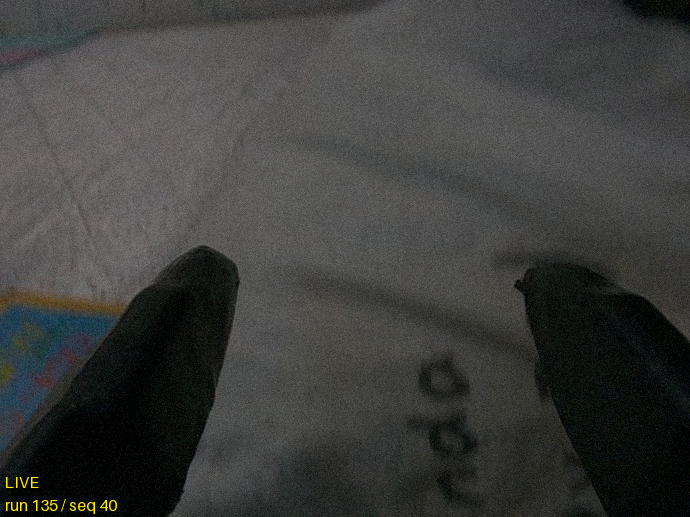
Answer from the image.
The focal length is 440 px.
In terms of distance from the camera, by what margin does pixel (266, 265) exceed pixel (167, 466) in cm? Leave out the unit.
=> 11
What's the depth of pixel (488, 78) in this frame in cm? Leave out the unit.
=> 19
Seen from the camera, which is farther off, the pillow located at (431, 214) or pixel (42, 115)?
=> pixel (42, 115)
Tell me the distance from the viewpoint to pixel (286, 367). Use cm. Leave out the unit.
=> 16
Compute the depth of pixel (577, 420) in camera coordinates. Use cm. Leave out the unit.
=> 8
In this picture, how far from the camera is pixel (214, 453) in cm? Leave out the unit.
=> 16
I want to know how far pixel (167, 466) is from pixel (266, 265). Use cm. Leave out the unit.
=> 11
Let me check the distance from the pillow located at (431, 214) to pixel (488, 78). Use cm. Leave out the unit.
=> 8
